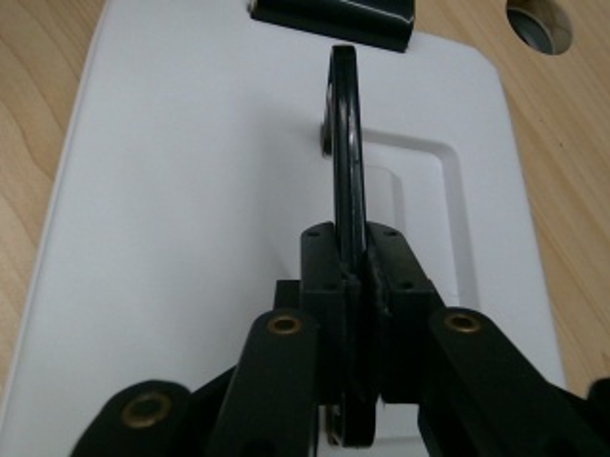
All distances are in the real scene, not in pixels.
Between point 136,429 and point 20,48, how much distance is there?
0.184 metres

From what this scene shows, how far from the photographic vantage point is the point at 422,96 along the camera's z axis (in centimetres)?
18.3

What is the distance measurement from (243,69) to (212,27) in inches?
0.85

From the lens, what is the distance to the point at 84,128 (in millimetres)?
143

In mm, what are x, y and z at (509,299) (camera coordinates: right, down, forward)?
(83, 29, 165)

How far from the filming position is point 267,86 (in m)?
0.167

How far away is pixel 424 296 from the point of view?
7.6 centimetres

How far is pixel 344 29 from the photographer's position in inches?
7.18

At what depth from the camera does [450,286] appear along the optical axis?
165mm

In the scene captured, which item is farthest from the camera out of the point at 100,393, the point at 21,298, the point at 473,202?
the point at 473,202

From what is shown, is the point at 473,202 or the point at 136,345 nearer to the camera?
the point at 136,345

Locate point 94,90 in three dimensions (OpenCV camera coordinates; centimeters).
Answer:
(-7.5, -4.9, 14.8)

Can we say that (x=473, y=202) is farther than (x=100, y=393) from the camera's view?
Yes

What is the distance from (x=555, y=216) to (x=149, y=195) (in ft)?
0.651

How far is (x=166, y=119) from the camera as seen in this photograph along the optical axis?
0.151 meters

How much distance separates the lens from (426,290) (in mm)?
76

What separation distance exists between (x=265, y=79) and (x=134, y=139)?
57 mm

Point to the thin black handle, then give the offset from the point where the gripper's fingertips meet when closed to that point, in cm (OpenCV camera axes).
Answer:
(347, 143), offset (-0.1, -2.7, -1.0)
